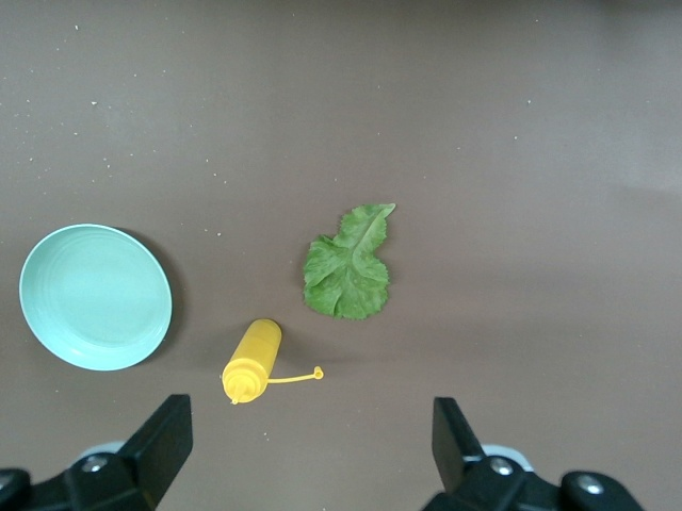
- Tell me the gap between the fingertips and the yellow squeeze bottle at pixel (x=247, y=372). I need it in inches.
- 11.0 in
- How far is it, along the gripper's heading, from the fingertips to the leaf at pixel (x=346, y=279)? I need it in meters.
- 0.382 m
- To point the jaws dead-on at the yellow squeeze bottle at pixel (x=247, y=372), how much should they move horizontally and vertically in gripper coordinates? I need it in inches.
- left 3.4 in, then down 3.4 in
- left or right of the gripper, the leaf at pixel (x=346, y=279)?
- right
